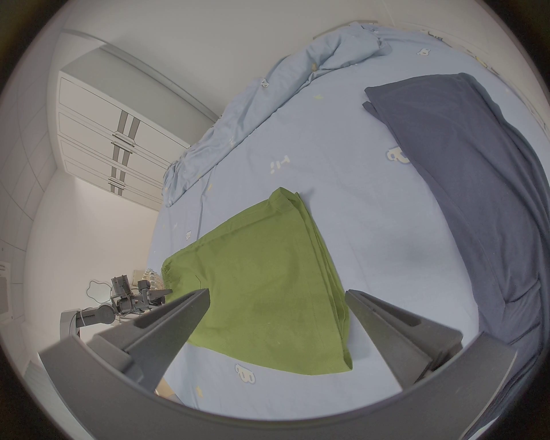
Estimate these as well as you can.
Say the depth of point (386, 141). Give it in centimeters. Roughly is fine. 17 cm
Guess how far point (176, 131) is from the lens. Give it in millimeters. 940 mm
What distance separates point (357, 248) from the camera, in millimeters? 163 mm
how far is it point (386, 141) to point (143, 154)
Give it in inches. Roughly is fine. 67 in
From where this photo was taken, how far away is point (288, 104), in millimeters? 380 mm
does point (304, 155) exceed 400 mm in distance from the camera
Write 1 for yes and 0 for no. 0
